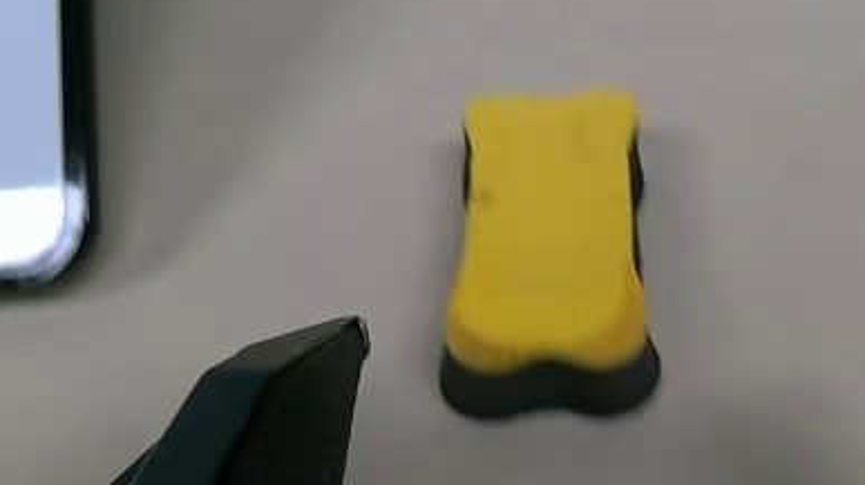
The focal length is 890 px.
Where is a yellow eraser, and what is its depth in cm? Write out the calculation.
Pixel: (550, 302)
Endpoints: (462, 254), (637, 250)
Apparent span = √((637 - 462)² + (254 - 250)²) = 175 px
True span ≈ 2.9 cm
Depth = focal length · true span / apparent span = 890 · 2.9 / 175 = 14.7 cm
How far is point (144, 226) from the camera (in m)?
0.181
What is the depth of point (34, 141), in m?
0.171
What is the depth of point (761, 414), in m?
0.150
